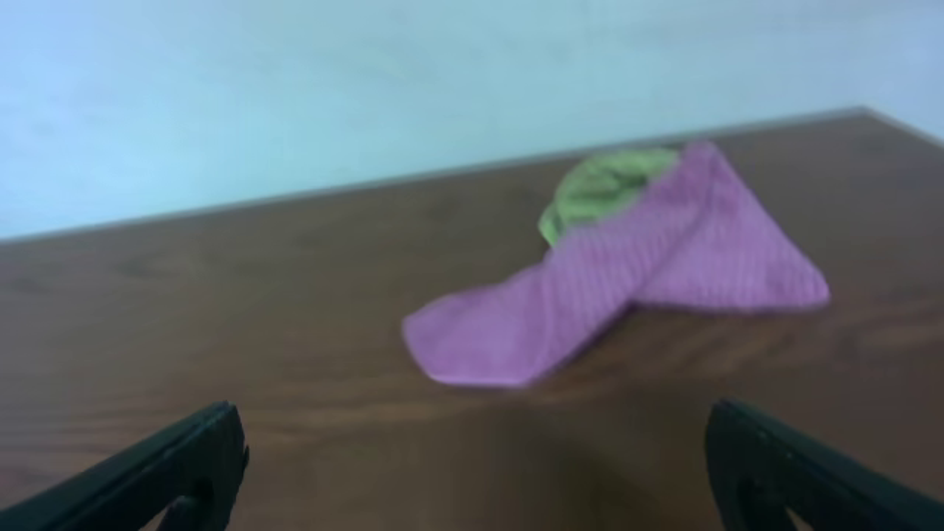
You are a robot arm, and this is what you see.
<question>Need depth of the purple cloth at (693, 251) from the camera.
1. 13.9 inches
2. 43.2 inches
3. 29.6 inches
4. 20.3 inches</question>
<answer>1. 13.9 inches</answer>
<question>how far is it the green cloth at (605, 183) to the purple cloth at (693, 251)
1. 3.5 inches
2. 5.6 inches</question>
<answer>1. 3.5 inches</answer>
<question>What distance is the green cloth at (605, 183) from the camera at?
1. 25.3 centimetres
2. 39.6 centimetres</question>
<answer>2. 39.6 centimetres</answer>
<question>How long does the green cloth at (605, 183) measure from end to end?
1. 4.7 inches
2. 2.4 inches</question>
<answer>1. 4.7 inches</answer>
